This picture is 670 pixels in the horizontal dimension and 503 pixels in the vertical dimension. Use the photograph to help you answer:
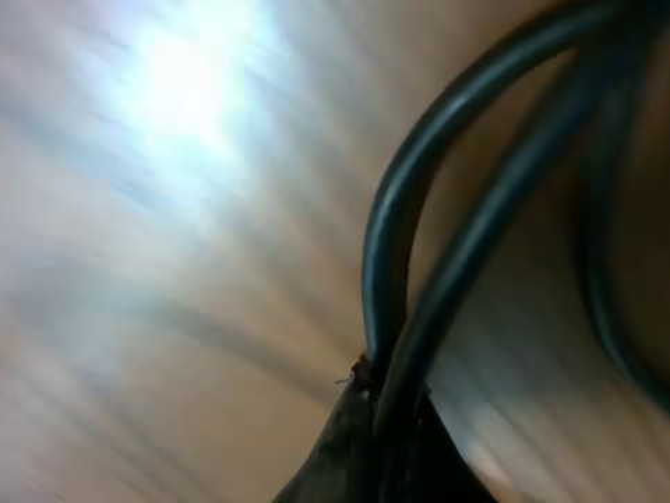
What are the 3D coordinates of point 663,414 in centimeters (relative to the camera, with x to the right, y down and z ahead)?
(6.6, 3.3, 8.5)

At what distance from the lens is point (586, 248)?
0.07 m

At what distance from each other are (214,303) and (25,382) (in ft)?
0.22

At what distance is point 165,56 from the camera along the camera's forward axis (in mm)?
64

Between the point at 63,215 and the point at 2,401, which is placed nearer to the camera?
the point at 63,215

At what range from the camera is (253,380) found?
0.10 m

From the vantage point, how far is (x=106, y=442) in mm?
134

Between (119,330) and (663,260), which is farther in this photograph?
(119,330)

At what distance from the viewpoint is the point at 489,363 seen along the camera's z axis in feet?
0.28

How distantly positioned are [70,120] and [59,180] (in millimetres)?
13

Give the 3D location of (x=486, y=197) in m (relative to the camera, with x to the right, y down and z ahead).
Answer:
(0.022, -0.008, 0.065)

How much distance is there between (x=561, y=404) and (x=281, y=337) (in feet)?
0.20

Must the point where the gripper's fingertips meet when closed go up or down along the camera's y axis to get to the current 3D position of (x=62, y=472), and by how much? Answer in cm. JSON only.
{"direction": "down", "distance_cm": 3.6}

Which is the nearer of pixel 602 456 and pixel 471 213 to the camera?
pixel 471 213

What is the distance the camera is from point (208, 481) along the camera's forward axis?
13.6cm

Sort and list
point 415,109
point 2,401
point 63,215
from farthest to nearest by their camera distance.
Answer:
1. point 2,401
2. point 63,215
3. point 415,109

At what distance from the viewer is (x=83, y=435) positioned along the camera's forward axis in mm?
134

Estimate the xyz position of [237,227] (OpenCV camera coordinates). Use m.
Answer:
(-0.016, -0.004, 0.079)

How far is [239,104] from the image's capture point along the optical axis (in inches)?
2.59

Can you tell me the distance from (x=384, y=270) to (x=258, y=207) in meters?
0.02

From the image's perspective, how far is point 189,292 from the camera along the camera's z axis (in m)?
0.09

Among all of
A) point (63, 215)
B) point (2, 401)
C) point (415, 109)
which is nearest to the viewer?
point (415, 109)

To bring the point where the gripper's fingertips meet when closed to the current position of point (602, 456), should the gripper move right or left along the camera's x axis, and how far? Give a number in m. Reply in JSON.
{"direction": "right", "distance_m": 0.052}

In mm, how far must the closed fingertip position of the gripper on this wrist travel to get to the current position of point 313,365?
16

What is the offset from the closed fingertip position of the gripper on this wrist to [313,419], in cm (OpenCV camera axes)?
(-1.3, 0.5, 1.4)

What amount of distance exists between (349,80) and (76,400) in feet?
0.37

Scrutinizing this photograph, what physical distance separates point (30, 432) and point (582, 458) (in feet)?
0.49
